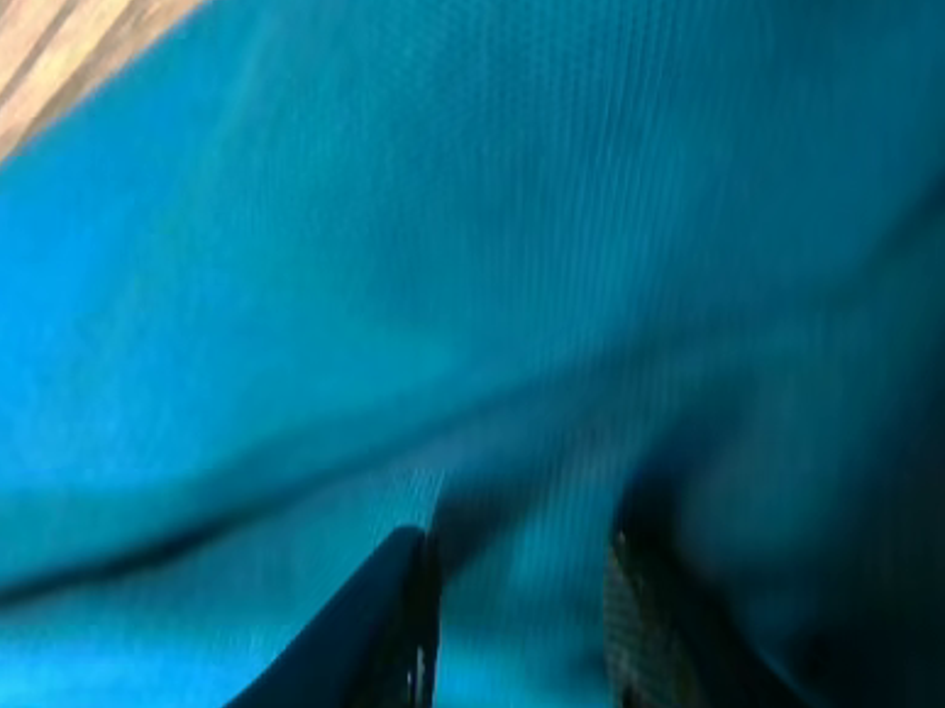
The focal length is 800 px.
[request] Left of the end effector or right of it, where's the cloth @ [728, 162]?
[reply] The answer is right.
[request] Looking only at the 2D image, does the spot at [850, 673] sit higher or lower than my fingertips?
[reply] The spot at [850, 673] is lower in the 2D image.
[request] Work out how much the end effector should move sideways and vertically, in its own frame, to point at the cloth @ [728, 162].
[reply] It's 2.2 cm to the right and 4.8 cm up.
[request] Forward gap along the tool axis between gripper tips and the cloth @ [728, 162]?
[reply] Still 1.0 cm.
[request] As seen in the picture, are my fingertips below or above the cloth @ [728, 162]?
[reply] The fingertips appear below the cloth @ [728, 162] in the picture.
